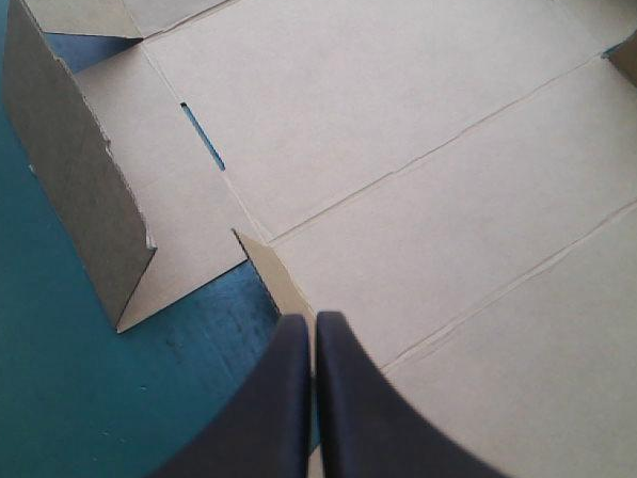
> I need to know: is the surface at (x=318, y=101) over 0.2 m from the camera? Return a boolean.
True
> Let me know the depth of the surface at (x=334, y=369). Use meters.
0.091 m.
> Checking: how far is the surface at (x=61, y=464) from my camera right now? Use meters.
0.289 m.
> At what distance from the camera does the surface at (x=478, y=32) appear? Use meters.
0.380 m.
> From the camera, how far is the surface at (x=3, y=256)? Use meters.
0.320 m.
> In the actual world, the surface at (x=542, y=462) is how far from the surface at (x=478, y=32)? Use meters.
0.283 m.
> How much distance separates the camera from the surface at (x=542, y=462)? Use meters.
0.298 m.
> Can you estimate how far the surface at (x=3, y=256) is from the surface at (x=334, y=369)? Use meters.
0.300 m.
